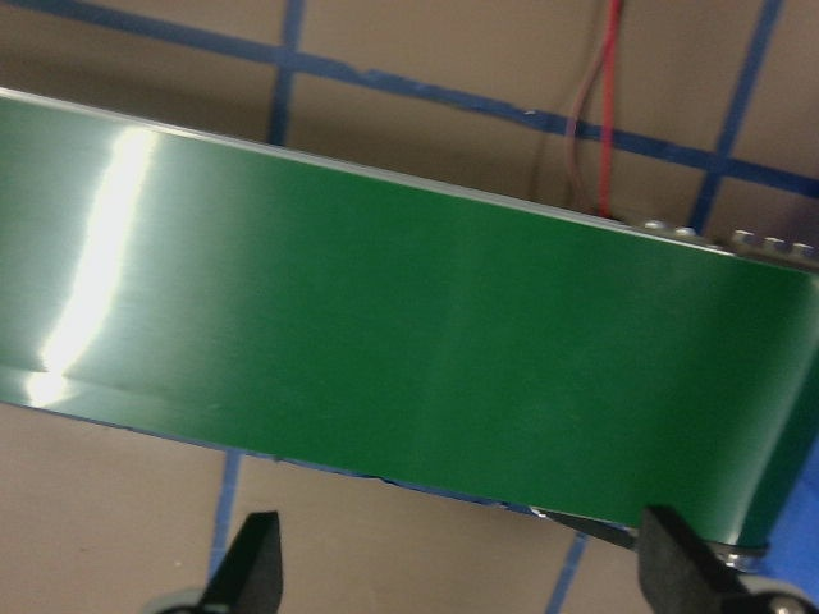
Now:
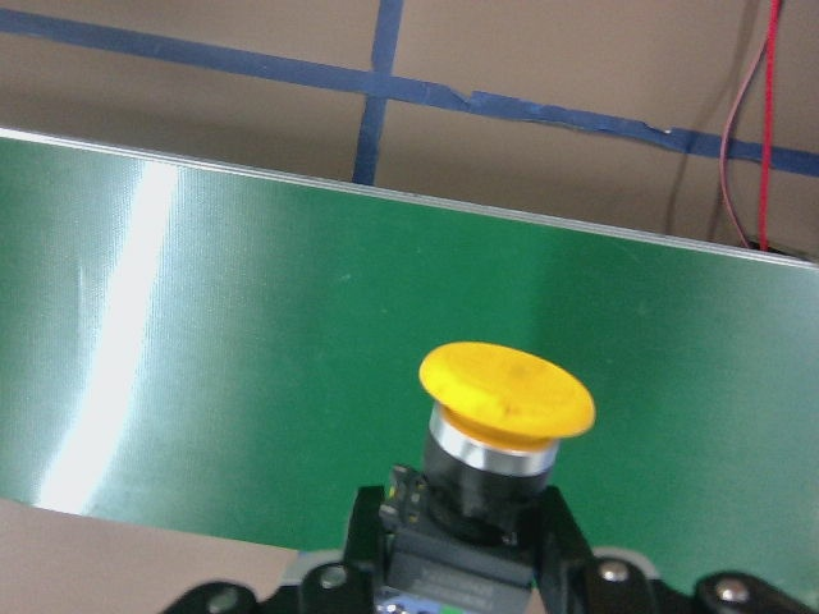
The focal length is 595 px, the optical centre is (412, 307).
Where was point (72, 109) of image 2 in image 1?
[22, 64]
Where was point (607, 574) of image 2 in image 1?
on the gripper
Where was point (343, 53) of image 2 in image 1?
[258, 29]
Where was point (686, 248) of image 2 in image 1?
[514, 208]
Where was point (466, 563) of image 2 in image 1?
moved
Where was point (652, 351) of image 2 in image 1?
[488, 289]
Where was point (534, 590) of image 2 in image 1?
on the gripper
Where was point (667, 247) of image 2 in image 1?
[499, 207]
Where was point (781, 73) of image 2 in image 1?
[623, 68]
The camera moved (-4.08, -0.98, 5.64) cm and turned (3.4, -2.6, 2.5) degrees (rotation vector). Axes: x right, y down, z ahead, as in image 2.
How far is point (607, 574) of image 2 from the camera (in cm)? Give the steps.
Match in image 1: it moves with the camera, so can't triangulate
Depth ≈ 11.0 cm
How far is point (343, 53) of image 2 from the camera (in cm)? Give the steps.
Match in image 1: (258, 29)
Lens distortion: small
Corrected for the turn = (258, 29) rotated by (-3.4, 2.6, -2.5) degrees = (279, 80)
Disparity in x = 279 − 343 = -64 px
Pixels from centre = 279 − 412 = -133 px
Depth = (focal length × move right − pixels from centre × move ahead) ÷ disparity = (595 × (-4.08) − (-133) × 5.64) ÷ (-64) = (-2427.6 − (-750.12)) ÷ (-64) = -1677.48 ÷ (-64) = 26.2 cm
